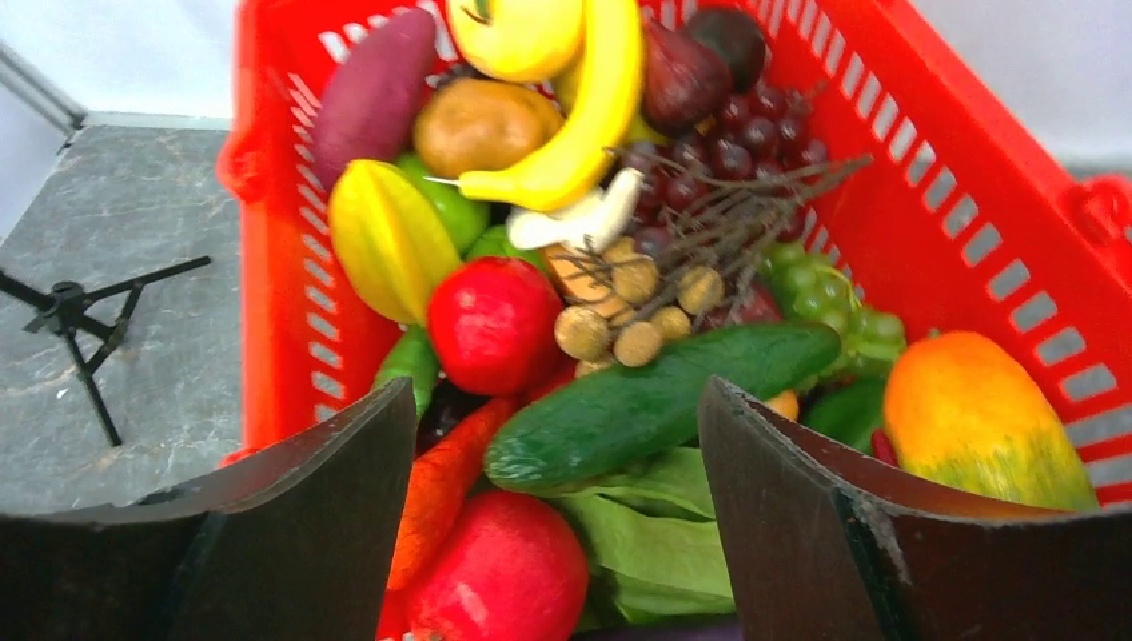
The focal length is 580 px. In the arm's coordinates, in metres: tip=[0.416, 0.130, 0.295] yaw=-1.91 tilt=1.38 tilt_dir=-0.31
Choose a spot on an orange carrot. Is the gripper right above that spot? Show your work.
Orange carrot: pixel (450, 466)
Spot straight below the gripper: (595, 479)
Gap right in the image: about -0.061 m
Gap up in the image: about 0.006 m
Image right, in the arm's axes = (cos(yaw), sin(yaw)) = (cos(-1.91), sin(-1.91)) = (-0.333, -0.943)
Image up, in the arm's axes = (-sin(yaw), cos(yaw)) = (0.943, -0.333)
Move = gap right * image right + gap up * image up = -0.061 * (-0.333, -0.943) + 0.006 * (0.943, -0.333) = (0.026, 0.056) m
Target = tip + move = (0.416, 0.130) + (0.026, 0.056) = (0.442, 0.186) m
Distance to move = sqrt(0.026^2 + 0.056^2) = 0.062 m
Lined up (within 0.02 m)? 0.062 >= 0.02, so no
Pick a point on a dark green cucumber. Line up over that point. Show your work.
Dark green cucumber: pixel (842, 417)
Spot straight below the gripper: (595, 479)
Gap right in the image: about 0.120 m
Gap up in the image: about 0.037 m
Image right, in the arm's axes = (cos(yaw), sin(yaw)) = (cos(-1.91), sin(-1.91)) = (-0.333, -0.943)
Image up, in the arm's axes = (-sin(yaw), cos(yaw)) = (0.943, -0.333)
Move = gap right * image right + gap up * image up = 0.120 * (-0.333, -0.943) + 0.037 * (0.943, -0.333) = (-0.005, -0.125) m
Target = tip + move = (0.416, 0.130) + (-0.005, -0.125) = (0.411, 0.005) m
Distance to move = sqrt((-0.005)^2 + (-0.125)^2) = 0.125 m
Lined up before the move (within 0.02 m)? 0.125 >= 0.02, so no
